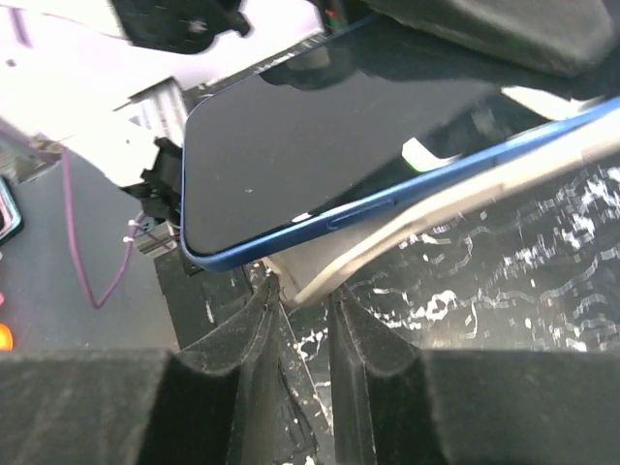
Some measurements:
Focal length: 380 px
**Can you tell how far the phone at (310, 146) is from the camera? Answer 'none' if you can't see it.**
4.0 inches.

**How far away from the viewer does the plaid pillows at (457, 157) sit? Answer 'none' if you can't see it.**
none

